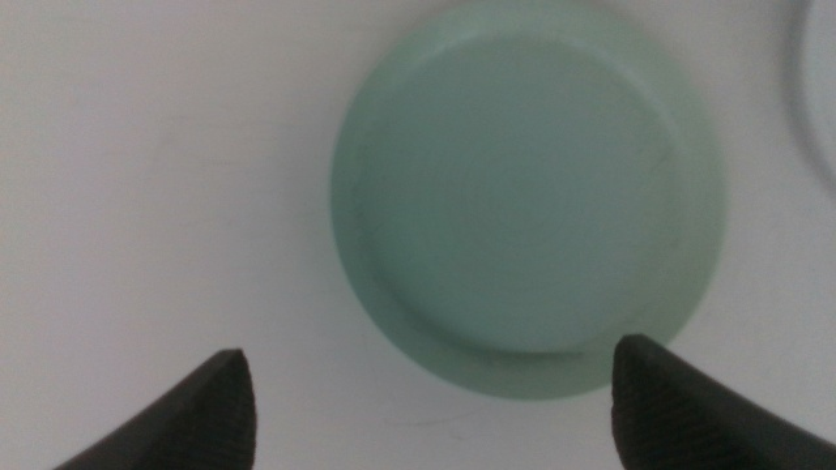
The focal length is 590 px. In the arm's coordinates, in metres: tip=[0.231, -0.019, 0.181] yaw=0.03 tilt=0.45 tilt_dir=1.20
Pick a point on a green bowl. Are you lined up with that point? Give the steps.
Green bowl: at (525, 196)
Spot straight below the gripper: (369, 320)
Error right in the picture ≈ 0.075 m
Error up in the picture ≈ 0.055 m
Picture right, in the arm's axes = (cos(yaw), sin(yaw)) = (cos(0.03), sin(0.03)) = (1.000, 0.030)
Picture up, in the arm's axes = (-sin(yaw), cos(yaw)) = (-0.030, 1.000)
Move = error right · picture right + error up · picture up = 0.075 · (1.000, 0.030) + 0.055 · (-0.030, 1.000) = (0.073, 0.057) m
Goal = tip + move = (0.231, -0.019) + (0.073, 0.057) = (0.304, 0.038) m
Length of the move = √(0.073² + 0.057²) = 0.093 m
Lined up (within 0.02 m)? 0.093 ≥ 0.02, so no
